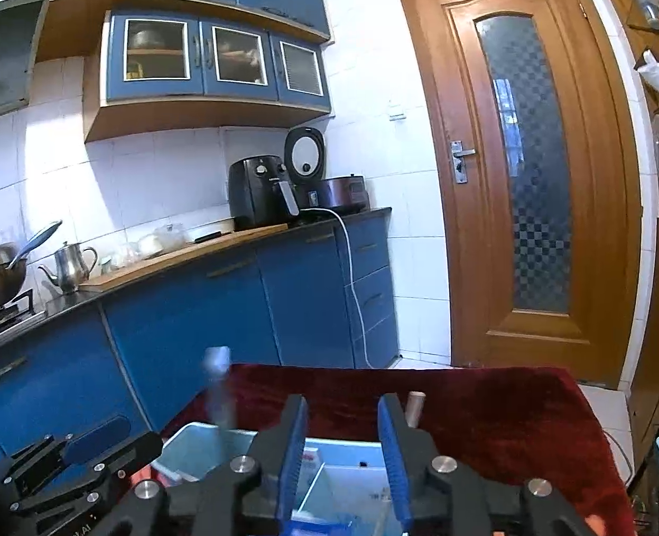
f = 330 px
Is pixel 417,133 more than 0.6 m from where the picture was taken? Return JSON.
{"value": true}
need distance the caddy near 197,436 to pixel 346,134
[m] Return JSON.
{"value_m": 1.53}
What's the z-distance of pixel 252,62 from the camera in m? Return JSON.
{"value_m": 1.12}
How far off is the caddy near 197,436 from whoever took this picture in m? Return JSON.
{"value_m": 0.24}
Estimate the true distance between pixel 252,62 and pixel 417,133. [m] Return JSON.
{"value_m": 0.76}
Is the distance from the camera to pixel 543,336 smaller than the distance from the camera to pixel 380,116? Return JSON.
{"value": true}
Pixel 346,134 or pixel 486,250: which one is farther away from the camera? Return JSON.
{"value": "pixel 346,134"}
